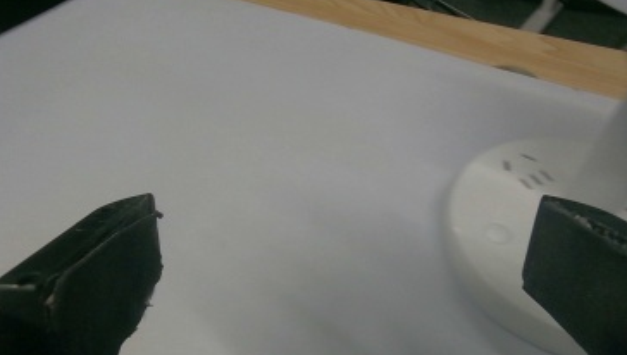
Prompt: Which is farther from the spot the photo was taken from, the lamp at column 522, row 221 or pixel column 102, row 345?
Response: The lamp at column 522, row 221.

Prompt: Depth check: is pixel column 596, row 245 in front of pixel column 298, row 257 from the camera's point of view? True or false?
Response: True.

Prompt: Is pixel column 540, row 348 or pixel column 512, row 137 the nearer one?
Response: Pixel column 540, row 348.

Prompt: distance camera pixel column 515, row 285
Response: 6.5in.

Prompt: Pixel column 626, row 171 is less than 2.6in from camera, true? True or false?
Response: False.

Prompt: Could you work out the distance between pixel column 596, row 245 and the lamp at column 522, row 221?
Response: 4.9in.

